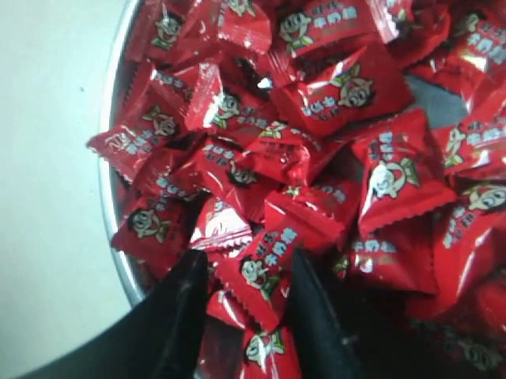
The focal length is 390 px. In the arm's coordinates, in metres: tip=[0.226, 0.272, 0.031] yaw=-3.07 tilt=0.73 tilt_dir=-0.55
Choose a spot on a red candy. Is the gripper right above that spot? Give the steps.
Red candy: pixel (405, 187)
Spot straight below the gripper: (274, 267)
Offset right in the image ≈ 0.040 m
Offset up in the image ≈ 0.028 m
Image right, in the arm's axes = (cos(yaw), sin(yaw)) = (cos(-3.07), sin(-3.07)) = (-0.997, -0.072)
Image up, in the arm's axes = (-sin(yaw), cos(yaw)) = (0.072, -0.997)
Move = offset right × image right + offset up × image up = 0.040 × (-0.997, -0.072) + 0.028 × (0.072, -0.997) = (-0.038, -0.031) m
New position = tip + move = (0.226, 0.272) + (-0.038, -0.031) = (0.188, 0.241) m
Length of the move = √((-0.038)² + (-0.031)²) = 0.049 m
Lined up (within 0.02 m)? 0.049 ≥ 0.02, so no
